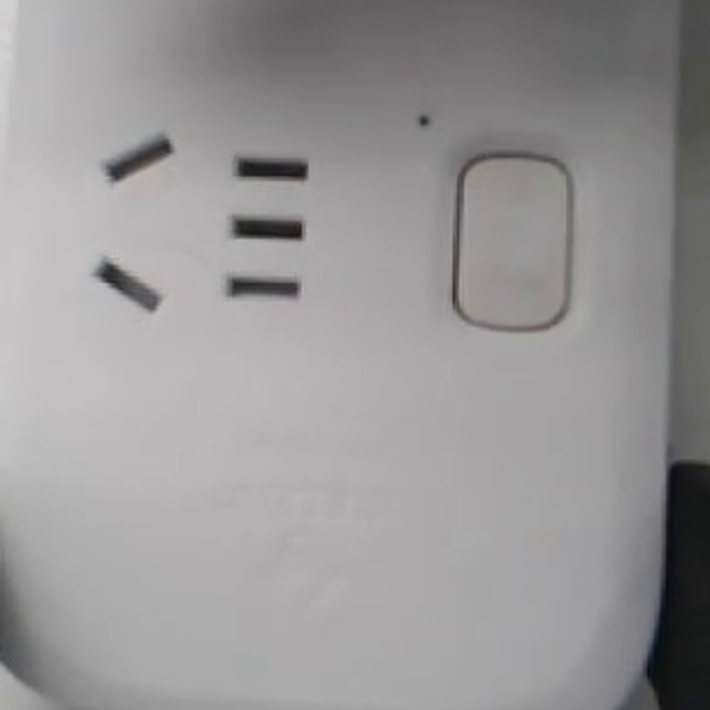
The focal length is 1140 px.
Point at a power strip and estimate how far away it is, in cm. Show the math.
Pixel: (321, 465)
Edges: (7, 252), (668, 272)
Size in pixels = sqrt((668 - 7)^2 + (272 - 252)^2) = 661 px
Actual size ≈ 6.7 cm
Depth = focal length * actual size / size in pixels = 1140 * 6.7 / 661 = 11.6 cm
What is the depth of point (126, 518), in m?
0.112
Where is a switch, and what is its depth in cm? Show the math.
Pixel: (511, 272)
Edges: (511, 330), (516, 156)
Size in pixels = sqrt((516 - 511)^2 + (330 - 156)^2) = 174 px
Actual size ≈ 1.8 cm
Depth = focal length * actual size / size in pixels = 1140 * 1.8 / 174 = 11.8 cm
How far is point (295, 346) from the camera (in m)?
0.113
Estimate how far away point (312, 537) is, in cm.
11.0
